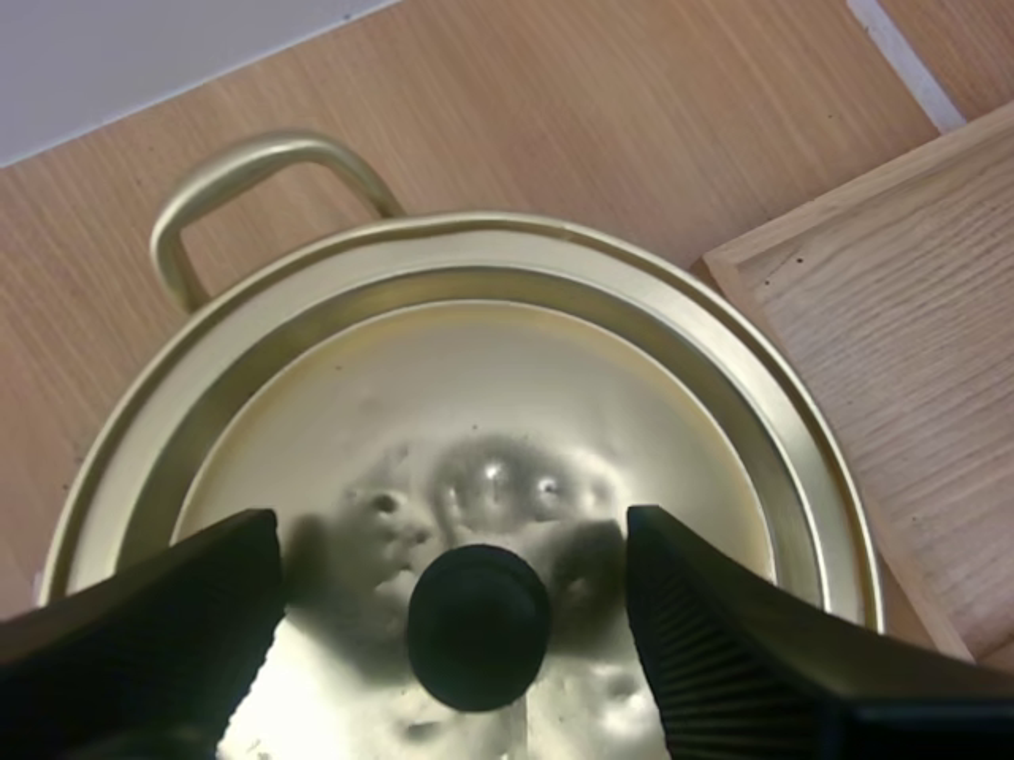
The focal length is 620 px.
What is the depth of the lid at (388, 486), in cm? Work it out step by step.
Physical size ≈ 16.3 cm
Edge pixels: (75, 486), (851, 486)
Size in pixels = 851 − 75 = 776 px
Depth = focal length × physical size ÷ size in pixels = 620 × 16.3 ÷ 776 = 13.0 cm
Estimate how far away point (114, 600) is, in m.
0.07
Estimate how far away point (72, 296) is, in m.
0.21
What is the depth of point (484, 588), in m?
0.10
